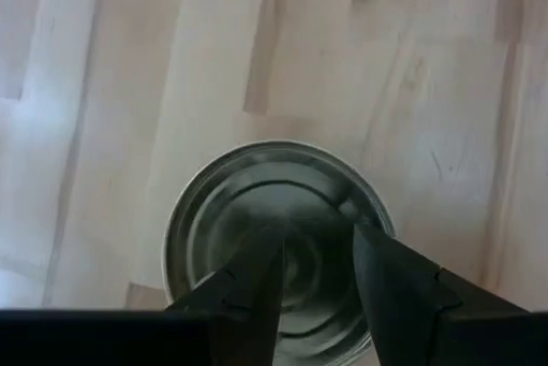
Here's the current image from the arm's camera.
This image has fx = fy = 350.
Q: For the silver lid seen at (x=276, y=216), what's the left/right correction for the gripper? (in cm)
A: Looks like 1.5 cm to the left.
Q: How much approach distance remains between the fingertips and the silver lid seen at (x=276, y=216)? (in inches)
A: Approx. 0.7 in.
